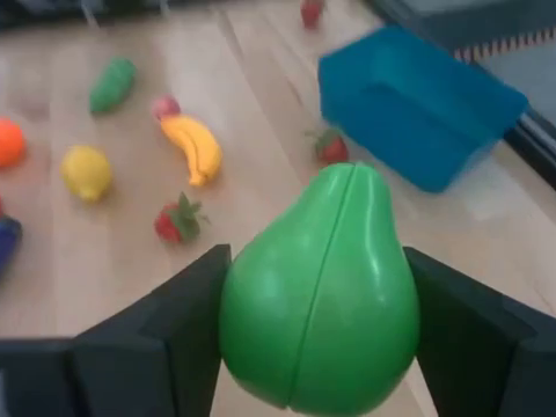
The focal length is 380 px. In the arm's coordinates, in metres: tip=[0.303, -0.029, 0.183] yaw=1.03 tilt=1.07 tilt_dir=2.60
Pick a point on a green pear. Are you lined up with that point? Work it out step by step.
Green pear: pixel (319, 311)
Where the gripper would land if it went straight down: (316, 271)
Gap right in the picture ~ -0.002 m
Gap up in the picture ~ -0.023 m
Picture right, in the arm's axes = (cos(yaw), sin(yaw)) = (cos(1.03), sin(1.03)) = (0.515, 0.857)
Picture up, in the arm's axes = (-sin(yaw), cos(yaw)) = (-0.857, 0.515)
Move = gap right * picture right + gap up * picture up = -0.002 * (0.515, 0.857) + (-0.023) * (-0.857, 0.515) = (0.019, -0.014) m
New position = tip + move = (0.303, -0.029) + (0.019, -0.014) = (0.322, -0.043) m
Length of the move = sqrt(0.019**2 + (-0.014)**2) = 0.024 m
Lined up (within 0.02 m)? 0.024 >= 0.02, so no
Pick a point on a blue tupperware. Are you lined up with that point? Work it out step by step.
Blue tupperware: pixel (416, 104)
Where the gripper would land if it went straight down: (316, 271)
Gap right in the picture ~ 0.155 m
Gap up in the picture ~ 0.339 m
Picture right, in the arm's axes = (cos(yaw), sin(yaw)) = (cos(1.03), sin(1.03)) = (0.515, 0.857)
Picture up, in the arm's axes = (-sin(yaw), cos(yaw)) = (-0.857, 0.515)
Move = gap right * picture right + gap up * picture up = 0.155 * (0.515, 0.857) + 0.339 * (-0.857, 0.515) = (-0.211, 0.307) m
New position = tip + move = (0.303, -0.029) + (-0.211, 0.307) = (0.092, 0.278) m
Length of the move = sqrt((-0.211)**2 + 0.307**2) = 0.373 m
Lined up (within 0.02 m)? 0.373 >= 0.02, so no
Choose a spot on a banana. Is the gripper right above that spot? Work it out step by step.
Banana: pixel (190, 134)
Where the gripper would land if it went straight down: (316, 271)
Gap right in the picture ~ -0.102 m
Gap up in the picture ~ 0.248 m
Picture right, in the arm's axes = (cos(yaw), sin(yaw)) = (cos(1.03), sin(1.03)) = (0.515, 0.857)
Picture up, in the arm's axes = (-sin(yaw), cos(yaw)) = (-0.857, 0.515)
Move = gap right * picture right + gap up * picture up = -0.102 * (0.515, 0.857) + 0.248 * (-0.857, 0.515) = (-0.265, 0.040) m
New position = tip + move = (0.303, -0.029) + (-0.265, 0.040) = (0.038, 0.011) m
Length of the move = sqrt((-0.265)**2 + 0.040**2) = 0.268 m
Lined up (within 0.02 m)? 0.268 >= 0.02, so no
